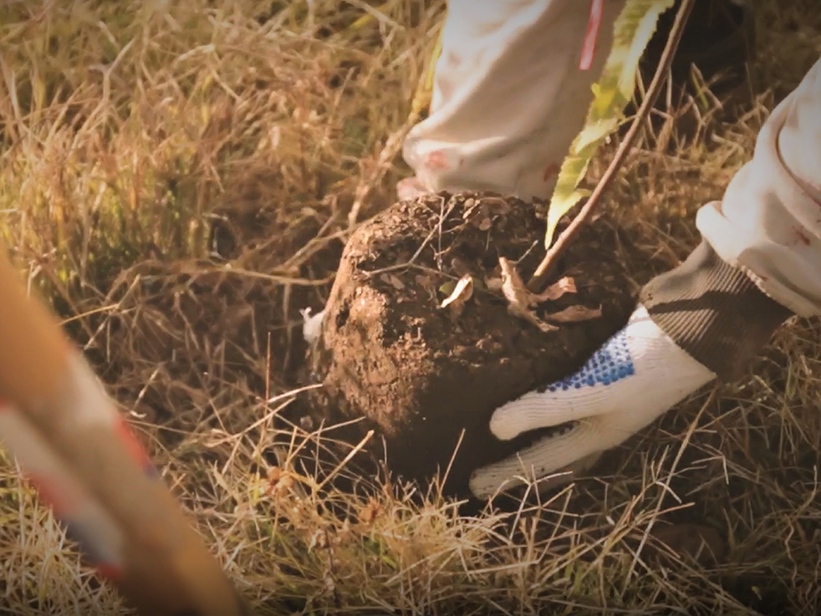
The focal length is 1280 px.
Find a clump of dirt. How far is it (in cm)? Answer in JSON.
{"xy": [468, 346], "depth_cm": 77.6}
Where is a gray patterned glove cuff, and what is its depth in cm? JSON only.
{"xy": [714, 313], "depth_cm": 74.9}
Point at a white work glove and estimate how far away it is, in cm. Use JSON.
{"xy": [638, 371], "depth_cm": 76.5}
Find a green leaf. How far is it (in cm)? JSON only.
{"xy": [608, 94], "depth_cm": 73.6}
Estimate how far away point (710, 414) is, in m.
0.764
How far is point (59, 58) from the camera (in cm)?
81.7
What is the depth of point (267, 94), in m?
0.814
